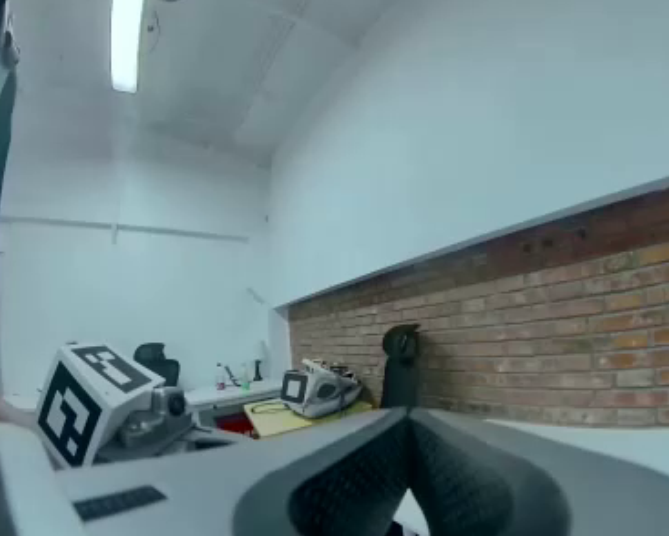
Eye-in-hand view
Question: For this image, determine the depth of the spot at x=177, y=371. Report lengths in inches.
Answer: It's about 76.0 inches away.

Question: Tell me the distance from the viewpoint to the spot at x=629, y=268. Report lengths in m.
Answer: 0.462 metres or so.

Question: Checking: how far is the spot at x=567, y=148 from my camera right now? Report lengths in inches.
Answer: Roughly 21.1 inches from the viewpoint.

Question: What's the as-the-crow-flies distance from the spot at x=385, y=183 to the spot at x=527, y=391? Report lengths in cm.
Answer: About 103.3 centimetres.

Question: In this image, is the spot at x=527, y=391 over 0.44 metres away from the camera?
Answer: Yes

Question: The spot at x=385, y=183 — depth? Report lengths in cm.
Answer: 122.9 centimetres or so.

